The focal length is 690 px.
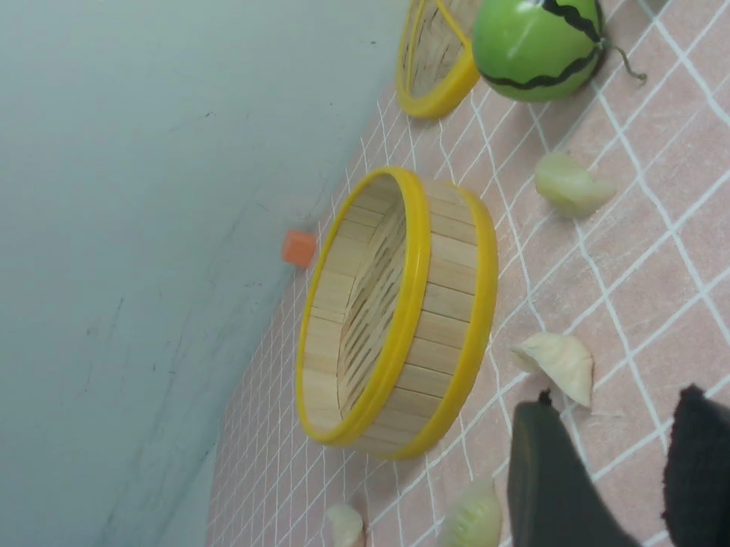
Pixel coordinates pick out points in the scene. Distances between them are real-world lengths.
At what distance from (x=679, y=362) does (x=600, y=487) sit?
7.3cm

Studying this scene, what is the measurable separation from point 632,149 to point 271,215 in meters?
0.62

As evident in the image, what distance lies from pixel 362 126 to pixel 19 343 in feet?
2.04

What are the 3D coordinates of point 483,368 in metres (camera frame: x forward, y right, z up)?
(0.458, 0.078, -0.063)

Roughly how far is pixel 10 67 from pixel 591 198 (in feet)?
2.16

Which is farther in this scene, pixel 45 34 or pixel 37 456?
pixel 37 456

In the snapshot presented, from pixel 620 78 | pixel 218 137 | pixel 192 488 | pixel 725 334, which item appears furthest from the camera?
pixel 192 488

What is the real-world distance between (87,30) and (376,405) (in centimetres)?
54.2

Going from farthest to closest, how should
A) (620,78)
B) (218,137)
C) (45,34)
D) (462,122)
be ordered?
1. (218,137)
2. (45,34)
3. (462,122)
4. (620,78)

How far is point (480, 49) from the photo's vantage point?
0.41 metres

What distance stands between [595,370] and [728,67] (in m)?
0.16

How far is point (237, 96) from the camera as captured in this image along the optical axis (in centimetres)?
81.1

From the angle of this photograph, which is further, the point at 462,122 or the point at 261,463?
the point at 261,463

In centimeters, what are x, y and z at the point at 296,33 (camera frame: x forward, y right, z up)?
(76.8, -7.5, 26.6)

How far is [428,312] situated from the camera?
44.7cm

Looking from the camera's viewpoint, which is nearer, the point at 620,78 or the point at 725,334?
the point at 725,334

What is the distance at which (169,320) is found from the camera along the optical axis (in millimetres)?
1052

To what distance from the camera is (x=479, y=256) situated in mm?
472

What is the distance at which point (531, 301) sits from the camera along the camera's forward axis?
1.404ft

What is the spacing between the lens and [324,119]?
0.84 m

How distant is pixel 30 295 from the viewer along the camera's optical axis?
0.98 metres

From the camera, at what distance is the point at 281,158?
876 mm

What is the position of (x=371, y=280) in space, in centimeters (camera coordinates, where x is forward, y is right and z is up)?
(60.4, 0.6, -0.6)
